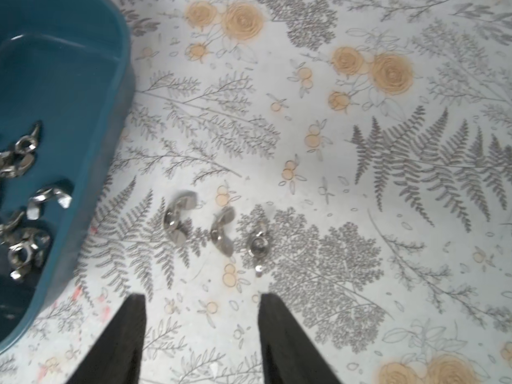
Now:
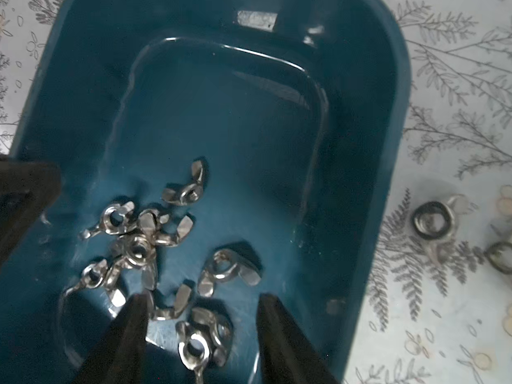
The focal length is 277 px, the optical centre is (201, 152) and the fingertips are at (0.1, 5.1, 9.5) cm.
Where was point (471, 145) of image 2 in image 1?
[200, 162]
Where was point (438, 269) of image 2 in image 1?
[183, 249]
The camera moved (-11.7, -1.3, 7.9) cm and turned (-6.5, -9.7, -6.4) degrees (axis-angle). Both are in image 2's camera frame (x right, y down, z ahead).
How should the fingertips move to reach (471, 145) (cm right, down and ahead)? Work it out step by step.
In image 1: (200, 162)
Lens distortion: small
Corrected for the turn = (200, 162) rotated by (6.5, 9.7, 6.4) degrees = (248, 133)
Parallax in x = 248 − 471 = -223 px
Pixels from centre = 248 − 201 = 47 px
Depth = (focal length × move right − pixels from centre × move ahead) ÷ parallax = (277 × (-11.7) − 47 × 7.9) ÷ (-223) = (-3240.9 − 371.3) ÷ (-223) = -3612.2 ÷ (-223) = 16.2 cm
Right of the camera = (x − centre x) × depth ÷ focal length = (471 − 201) × 16.2 ÷ 277 = 15.8 cm
Down from the camera = (y − centre y) × depth ÷ focal length = (145 − 152) × 16.2 ÷ 277 = -0.4 cm
Offset = (right, down, depth) − fingertips = (15.8, -0.4, 16.2) − (0.1, 5.1, 9.5) = (15.7, -5.5, 6.7) cm
Between the fingers? no
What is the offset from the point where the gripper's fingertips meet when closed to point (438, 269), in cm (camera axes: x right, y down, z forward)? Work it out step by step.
In image 1: (183, 249)
Lens distortion: small
Corrected for the turn = (183, 249) rotated by (6.5, 9.7, 6.4) degrees = (221, 215)
Parallax in x = 221 − 438 = -217 px
Pixels from centre = 221 − 201 = 20 px
Depth = (focal length × move right − pixels from centre × move ahead) ÷ parallax = (277 × (-11.7) − 20 × 7.9) ÷ (-217) = (-3240.9 − 158) ÷ (-217) = -3398.9 ÷ (-217) = 15.7 cm
Right of the camera ≈ 13.4 cm
Down from the camera ≈ 6.2 cm
Offset = (right, down, depth) − fingertips = (13.4, 6.2, 15.7) − (0.1, 5.1, 9.5) = (13.3, 1.1, 6.2) cm
Between the fingers? no
